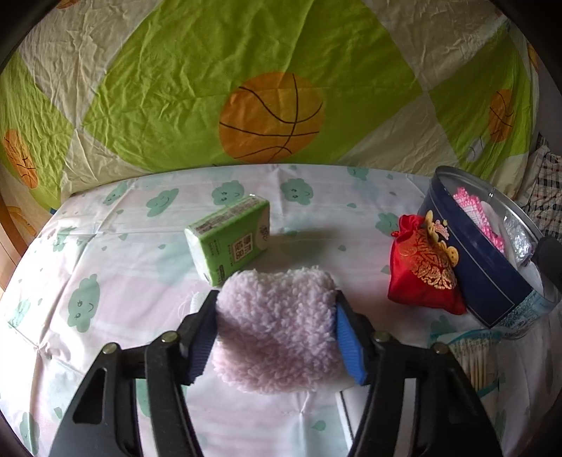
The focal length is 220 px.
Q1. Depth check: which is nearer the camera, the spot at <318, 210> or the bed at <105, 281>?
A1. bed at <105, 281>

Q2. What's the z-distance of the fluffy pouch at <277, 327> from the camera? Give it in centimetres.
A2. 9.7

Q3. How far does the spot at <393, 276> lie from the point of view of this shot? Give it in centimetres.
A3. 15.2

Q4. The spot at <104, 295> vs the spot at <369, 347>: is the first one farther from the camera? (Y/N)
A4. Y

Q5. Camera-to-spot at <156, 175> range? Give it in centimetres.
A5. 31.4

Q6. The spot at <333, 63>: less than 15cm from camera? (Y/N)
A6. N

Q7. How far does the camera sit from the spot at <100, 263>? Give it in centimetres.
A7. 18.1

